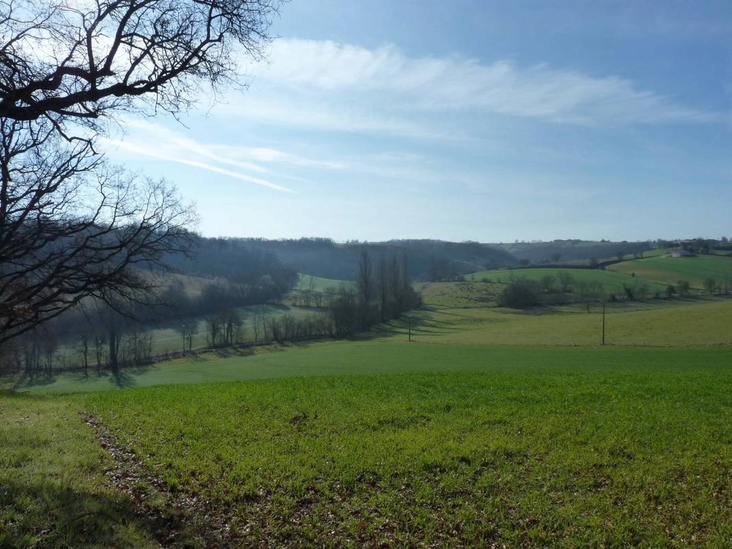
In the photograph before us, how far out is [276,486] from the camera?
7.62 metres

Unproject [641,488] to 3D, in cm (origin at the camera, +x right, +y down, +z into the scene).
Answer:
(411, 319, 748)

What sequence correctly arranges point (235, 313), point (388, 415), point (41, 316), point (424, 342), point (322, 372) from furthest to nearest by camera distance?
point (235, 313), point (424, 342), point (322, 372), point (41, 316), point (388, 415)

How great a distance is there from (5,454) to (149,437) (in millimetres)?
2669

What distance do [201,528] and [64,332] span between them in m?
40.0

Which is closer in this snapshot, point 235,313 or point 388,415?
point 388,415

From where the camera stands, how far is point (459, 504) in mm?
7012

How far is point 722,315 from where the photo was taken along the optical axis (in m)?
55.6

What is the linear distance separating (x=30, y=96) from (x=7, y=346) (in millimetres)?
22943

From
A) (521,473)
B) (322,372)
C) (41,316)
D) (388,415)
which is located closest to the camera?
(521,473)

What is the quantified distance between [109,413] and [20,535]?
908 centimetres

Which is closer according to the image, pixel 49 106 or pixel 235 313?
pixel 49 106

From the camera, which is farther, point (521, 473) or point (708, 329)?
point (708, 329)

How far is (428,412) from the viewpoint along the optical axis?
40.7 feet

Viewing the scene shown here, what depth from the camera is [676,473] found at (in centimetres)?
802

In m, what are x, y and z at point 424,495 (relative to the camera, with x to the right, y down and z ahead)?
(0.85, 3.21, 7.29)

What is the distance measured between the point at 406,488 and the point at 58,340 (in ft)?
148

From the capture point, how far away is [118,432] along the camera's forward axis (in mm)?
11078

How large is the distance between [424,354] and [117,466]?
34453 mm

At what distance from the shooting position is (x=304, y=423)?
1129 cm

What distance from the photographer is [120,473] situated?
816 cm

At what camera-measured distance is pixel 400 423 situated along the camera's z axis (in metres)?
11.3

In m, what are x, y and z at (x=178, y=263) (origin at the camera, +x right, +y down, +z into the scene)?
(-8.20, -0.46, 21.89)
